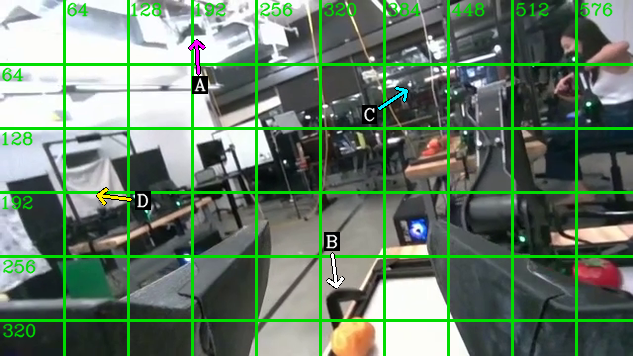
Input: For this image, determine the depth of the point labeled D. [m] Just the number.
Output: 3.81
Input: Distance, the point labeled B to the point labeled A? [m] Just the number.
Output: 3.88
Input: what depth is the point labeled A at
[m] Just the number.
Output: 4.50
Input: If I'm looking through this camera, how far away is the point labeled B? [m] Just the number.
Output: 2.69
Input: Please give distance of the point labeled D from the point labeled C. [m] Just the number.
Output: 4.35
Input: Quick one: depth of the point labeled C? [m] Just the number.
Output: 4.76
